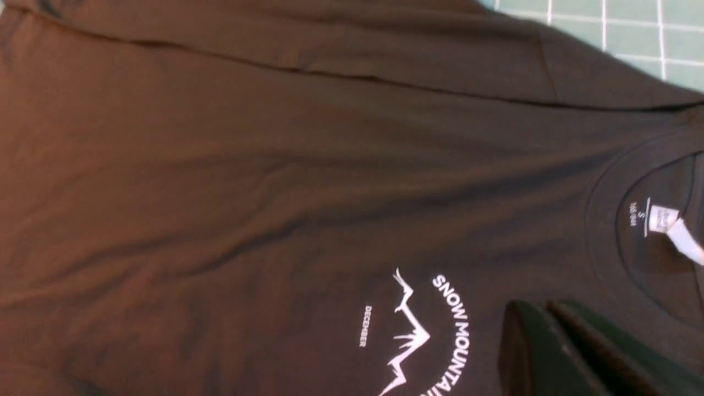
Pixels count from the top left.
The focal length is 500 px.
Which one is closer up, pixel x=149, y=271 or pixel x=508, y=49?
A: pixel x=149, y=271 B: pixel x=508, y=49
A: pixel x=149, y=271
Which one is closer up, pixel x=267, y=309 or pixel x=92, y=102?
A: pixel x=92, y=102 B: pixel x=267, y=309
B: pixel x=267, y=309
Which one is closer up, pixel x=467, y=352 or pixel x=90, y=165?
A: pixel x=90, y=165 B: pixel x=467, y=352
B: pixel x=467, y=352
Would you say pixel x=600, y=169 lies more than 20 cm from where the camera is?
A: No B: Yes
B: Yes
Estimate the true distance between pixel x=267, y=309 and pixel x=600, y=169.
A: 13 cm B: 28 cm C: 61 cm D: 6 cm
B: 28 cm
